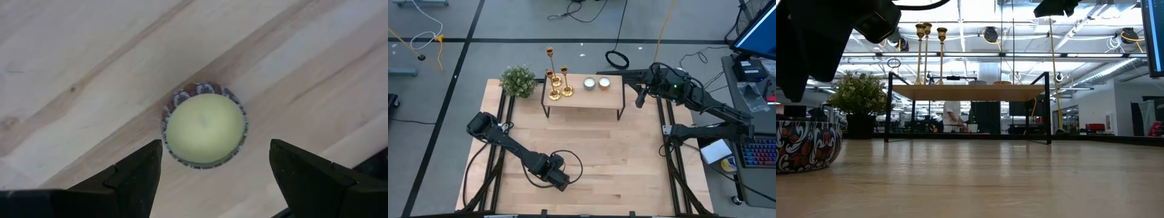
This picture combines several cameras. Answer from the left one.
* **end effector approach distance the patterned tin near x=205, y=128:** 3 cm.
